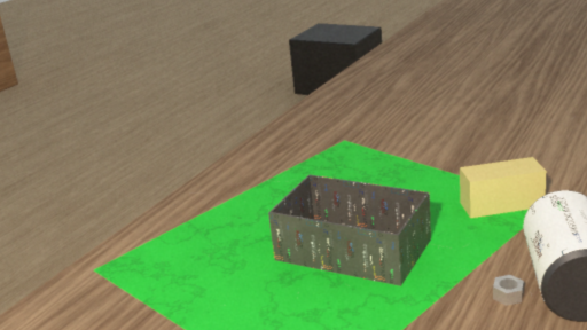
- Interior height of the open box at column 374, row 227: 5 centimetres
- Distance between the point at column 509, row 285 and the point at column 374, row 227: 17 centimetres
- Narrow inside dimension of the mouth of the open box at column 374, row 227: 8 centimetres
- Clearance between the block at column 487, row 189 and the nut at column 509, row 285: 13 centimetres
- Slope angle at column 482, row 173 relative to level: 0 degrees
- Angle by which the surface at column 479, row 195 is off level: 90 degrees
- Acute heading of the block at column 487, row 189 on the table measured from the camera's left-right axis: 6 degrees
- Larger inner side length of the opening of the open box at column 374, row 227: 14 centimetres
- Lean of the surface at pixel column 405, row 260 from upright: 0 degrees
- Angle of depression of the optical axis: 26 degrees
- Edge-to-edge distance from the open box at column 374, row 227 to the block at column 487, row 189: 6 centimetres
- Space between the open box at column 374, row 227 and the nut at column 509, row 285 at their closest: 9 centimetres
